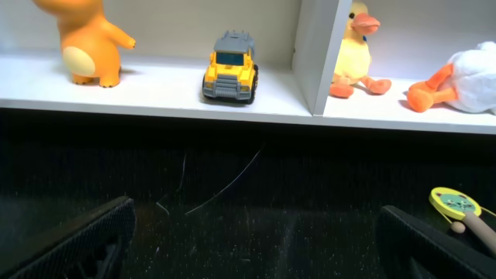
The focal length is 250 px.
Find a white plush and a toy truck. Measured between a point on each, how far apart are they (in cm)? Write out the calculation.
White plush: at (473, 80), depth ≈ 29.6 cm
Toy truck: at (231, 74), depth ≈ 28.0 cm
Difference in the image plane ≈ 28.7 cm
Depth difference = 29.6 − 28.0 = 1.6 cm
Distance = √(difference in the image plane² + depth difference²) = √(28.7² + 1.6²) = 28.7 cm
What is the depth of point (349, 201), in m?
0.308
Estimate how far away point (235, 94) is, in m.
0.289
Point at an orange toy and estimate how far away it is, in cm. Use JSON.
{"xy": [91, 37], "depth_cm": 29.6}
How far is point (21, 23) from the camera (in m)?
0.435
